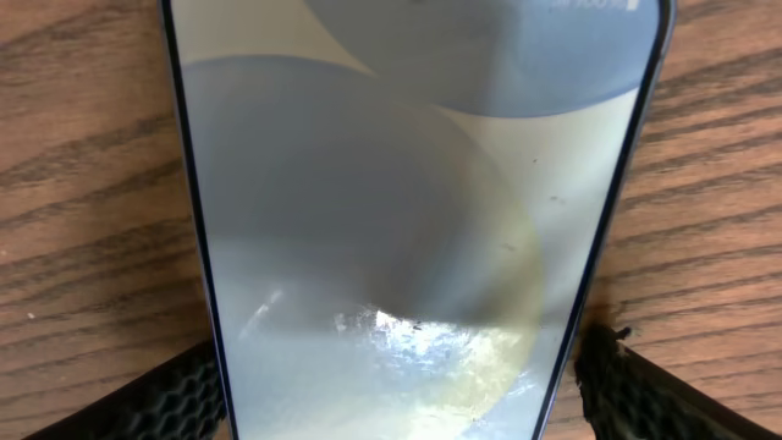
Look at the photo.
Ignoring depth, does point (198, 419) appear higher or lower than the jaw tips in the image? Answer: lower
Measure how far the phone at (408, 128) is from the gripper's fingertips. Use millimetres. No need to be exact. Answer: 56 mm
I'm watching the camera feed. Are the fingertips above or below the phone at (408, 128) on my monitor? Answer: below
